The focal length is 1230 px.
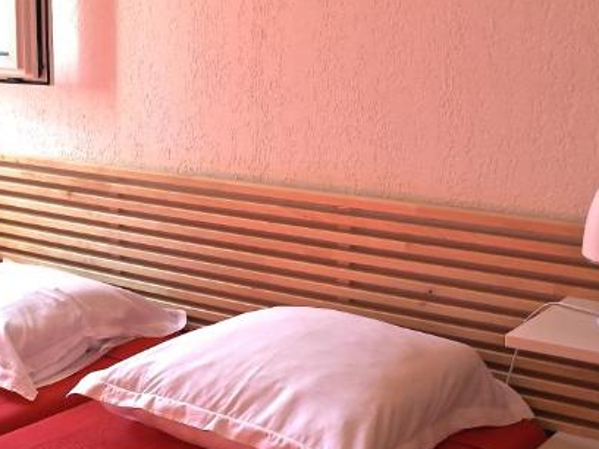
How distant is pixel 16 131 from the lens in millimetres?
3409

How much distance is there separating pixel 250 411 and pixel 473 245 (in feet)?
2.07

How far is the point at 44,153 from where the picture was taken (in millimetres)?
3368

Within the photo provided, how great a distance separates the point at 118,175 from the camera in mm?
3161

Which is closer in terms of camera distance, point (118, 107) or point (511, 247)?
point (511, 247)

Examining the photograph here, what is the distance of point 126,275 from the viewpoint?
3.23m

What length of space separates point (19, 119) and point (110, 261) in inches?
19.6

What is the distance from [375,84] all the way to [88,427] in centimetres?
98

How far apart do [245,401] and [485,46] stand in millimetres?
896

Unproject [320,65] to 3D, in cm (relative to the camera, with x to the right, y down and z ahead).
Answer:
(5, -36, 282)

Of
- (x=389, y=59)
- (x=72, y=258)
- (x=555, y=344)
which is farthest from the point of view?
(x=72, y=258)

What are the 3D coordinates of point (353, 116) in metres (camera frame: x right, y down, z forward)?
(0.12, -0.24, 2.80)

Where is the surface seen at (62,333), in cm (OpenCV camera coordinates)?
(-56, 26, 286)

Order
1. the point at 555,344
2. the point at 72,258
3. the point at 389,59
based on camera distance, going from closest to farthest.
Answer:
the point at 555,344
the point at 389,59
the point at 72,258

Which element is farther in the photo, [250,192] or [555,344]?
[250,192]

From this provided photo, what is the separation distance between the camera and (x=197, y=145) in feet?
10.0

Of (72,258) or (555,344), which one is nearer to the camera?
(555,344)

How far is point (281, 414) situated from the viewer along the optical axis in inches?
89.5

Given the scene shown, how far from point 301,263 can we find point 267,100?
0.39 meters

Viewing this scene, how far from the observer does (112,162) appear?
323 centimetres

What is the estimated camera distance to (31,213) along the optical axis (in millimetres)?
3389

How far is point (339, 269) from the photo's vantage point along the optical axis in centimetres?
281

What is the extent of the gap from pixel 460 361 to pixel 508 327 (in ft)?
0.56
